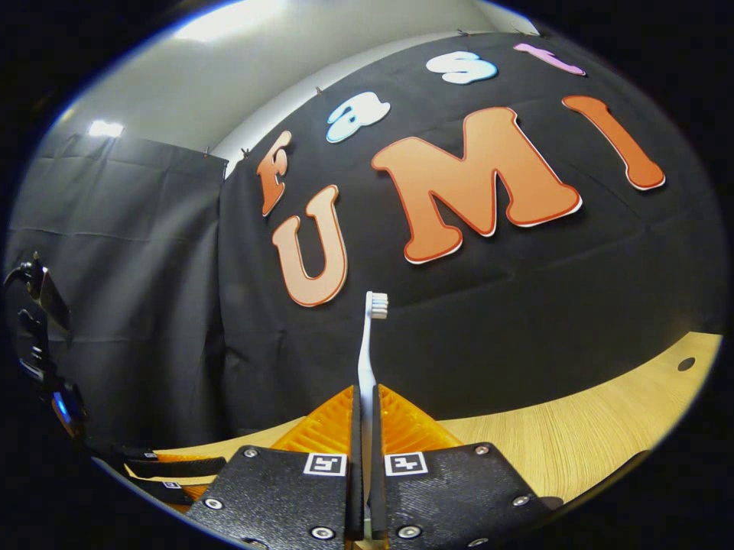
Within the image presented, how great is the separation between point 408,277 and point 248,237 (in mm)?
688

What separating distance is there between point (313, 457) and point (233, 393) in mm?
903

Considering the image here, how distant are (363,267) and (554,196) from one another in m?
0.446

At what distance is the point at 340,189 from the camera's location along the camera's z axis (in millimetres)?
613

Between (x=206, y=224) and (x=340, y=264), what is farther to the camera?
(x=206, y=224)

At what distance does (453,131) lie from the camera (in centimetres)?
43.7

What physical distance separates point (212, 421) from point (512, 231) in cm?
106.3

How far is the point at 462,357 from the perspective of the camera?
0.418 meters

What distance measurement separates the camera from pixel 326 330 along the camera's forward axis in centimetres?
61.4

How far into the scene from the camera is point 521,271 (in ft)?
1.214

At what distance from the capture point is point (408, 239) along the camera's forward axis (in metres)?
0.498

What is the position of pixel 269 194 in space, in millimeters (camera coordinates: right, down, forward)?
(-366, -349, 828)

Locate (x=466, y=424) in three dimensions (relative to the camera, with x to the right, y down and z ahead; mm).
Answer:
(206, 345, 382)

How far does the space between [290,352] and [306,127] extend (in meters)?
0.909

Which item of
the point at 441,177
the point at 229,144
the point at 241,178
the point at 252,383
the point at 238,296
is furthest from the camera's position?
the point at 229,144

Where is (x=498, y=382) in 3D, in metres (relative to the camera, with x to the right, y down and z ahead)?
(0.248, 0.226, 0.370)

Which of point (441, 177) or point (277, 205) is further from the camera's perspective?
point (277, 205)

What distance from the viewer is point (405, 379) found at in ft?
1.563

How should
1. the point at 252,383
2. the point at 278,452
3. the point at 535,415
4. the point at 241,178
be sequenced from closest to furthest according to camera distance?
the point at 278,452
the point at 535,415
the point at 252,383
the point at 241,178

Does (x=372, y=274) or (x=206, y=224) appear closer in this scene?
(x=372, y=274)

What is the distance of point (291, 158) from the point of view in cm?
76.9

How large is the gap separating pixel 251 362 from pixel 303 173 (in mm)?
756

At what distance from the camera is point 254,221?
0.882 m
